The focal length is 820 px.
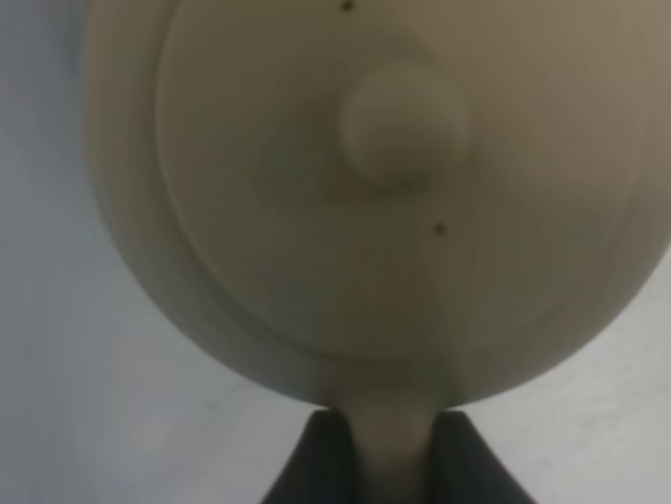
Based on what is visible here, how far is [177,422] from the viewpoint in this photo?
19.6 cm

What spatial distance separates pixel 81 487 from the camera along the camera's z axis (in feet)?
0.667

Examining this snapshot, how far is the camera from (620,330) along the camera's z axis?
0.180m

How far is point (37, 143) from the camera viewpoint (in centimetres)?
17.4

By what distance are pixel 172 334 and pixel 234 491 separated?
0.140 ft

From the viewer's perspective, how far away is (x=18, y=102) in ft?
0.561

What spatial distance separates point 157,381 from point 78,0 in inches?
3.34

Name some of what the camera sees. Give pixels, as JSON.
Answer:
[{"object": "brown teapot", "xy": [400, 130]}]

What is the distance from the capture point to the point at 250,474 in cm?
19.9

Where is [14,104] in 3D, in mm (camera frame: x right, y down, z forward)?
(-66, -30, 171)

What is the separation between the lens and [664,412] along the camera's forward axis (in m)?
0.187

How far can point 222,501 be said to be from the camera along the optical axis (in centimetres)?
20.2

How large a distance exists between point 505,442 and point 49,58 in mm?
130

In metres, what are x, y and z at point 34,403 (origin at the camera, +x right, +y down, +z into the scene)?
(-0.070, 0.035, 0.196)
